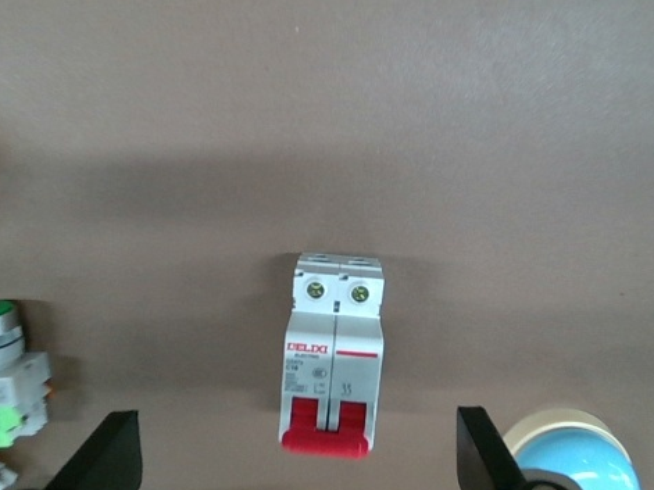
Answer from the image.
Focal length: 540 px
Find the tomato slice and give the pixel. I can't find the tomato slice in this picture.
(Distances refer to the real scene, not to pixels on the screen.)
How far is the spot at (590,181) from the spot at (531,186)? 2.7 cm
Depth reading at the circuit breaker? 20.0 cm
